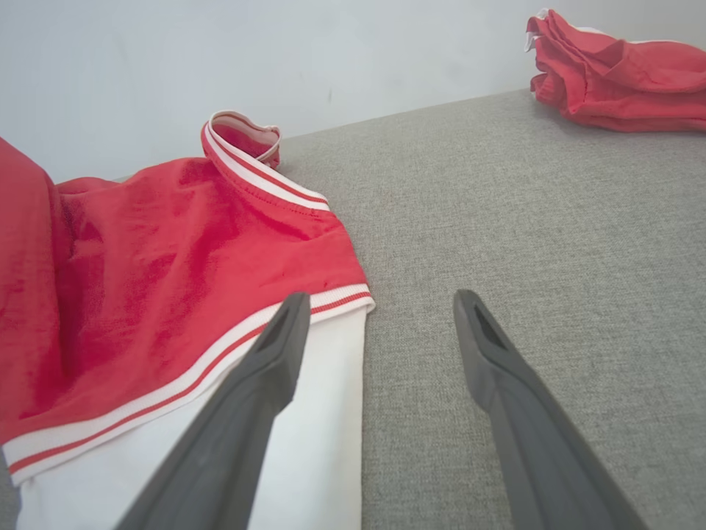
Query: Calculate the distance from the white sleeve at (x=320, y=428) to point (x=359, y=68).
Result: 50.6 centimeters
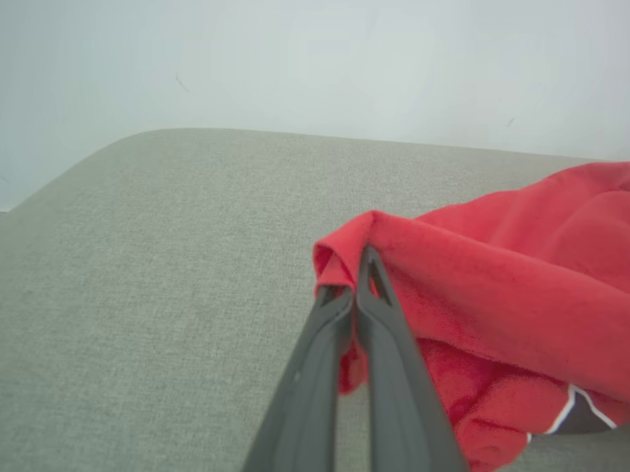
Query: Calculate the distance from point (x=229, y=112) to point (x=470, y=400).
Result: 57.6 centimeters
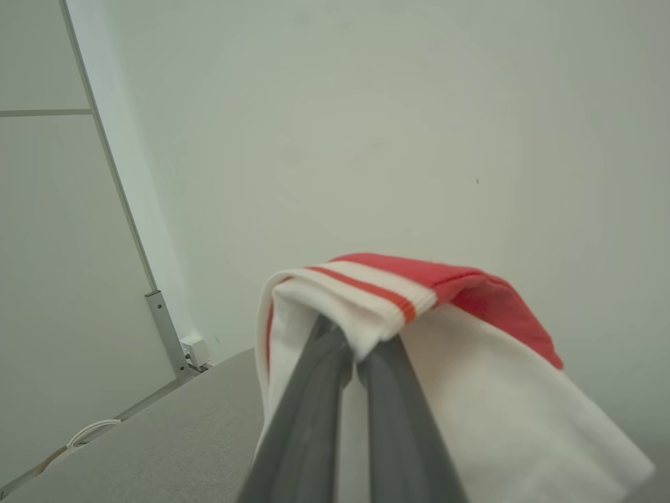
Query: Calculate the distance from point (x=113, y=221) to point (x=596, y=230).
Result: 109.4 centimeters
